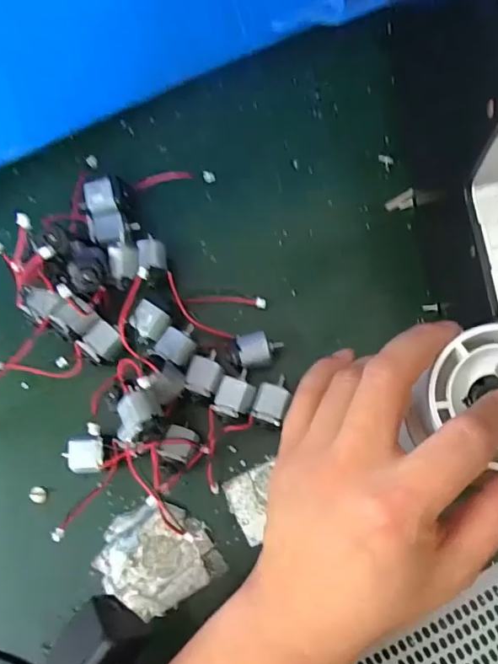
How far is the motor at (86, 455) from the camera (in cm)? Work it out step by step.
Opposite edges: (63, 455), (104, 455)
True size ≈ 2.2 cm
Apparent size = 104 − 63 = 41 px
Focal length ≈ 530 px
Distance from the camera = focal length × true size / apparent size = 530 × 2.2 / 41 = 28.4 cm
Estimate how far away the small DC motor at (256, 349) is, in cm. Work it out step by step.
Opposite edges: (235, 345), (283, 345)
True size ≈ 2.5 cm
Apparent size = 283 − 235 = 48 px
Distance from the camera = focal length × true size / apparent size = 530 × 2.5 / 48 = 27.6 cm
